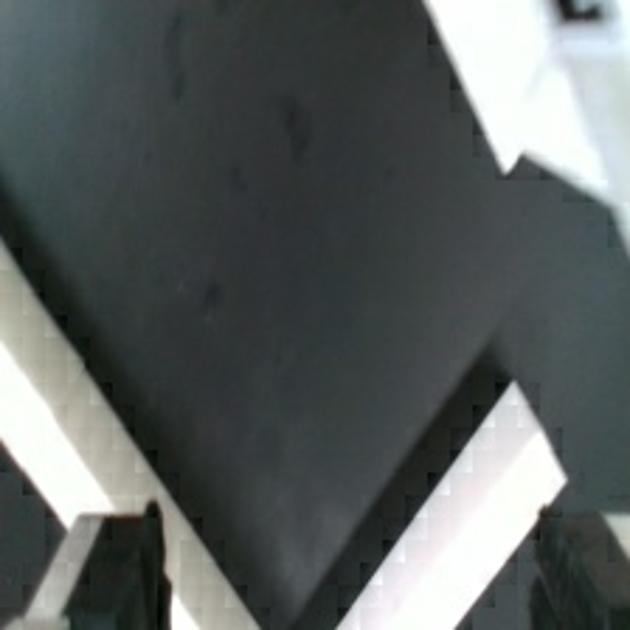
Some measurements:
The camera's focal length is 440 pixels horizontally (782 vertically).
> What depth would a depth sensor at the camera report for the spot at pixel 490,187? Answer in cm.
Maybe 20.7 cm.
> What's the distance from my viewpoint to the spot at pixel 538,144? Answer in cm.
The camera is 20.1 cm from the spot at pixel 538,144.
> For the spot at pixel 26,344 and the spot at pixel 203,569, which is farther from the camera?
The spot at pixel 203,569, it's more distant.
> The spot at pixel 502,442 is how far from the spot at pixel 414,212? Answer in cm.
Roughly 7.5 cm in a straight line.
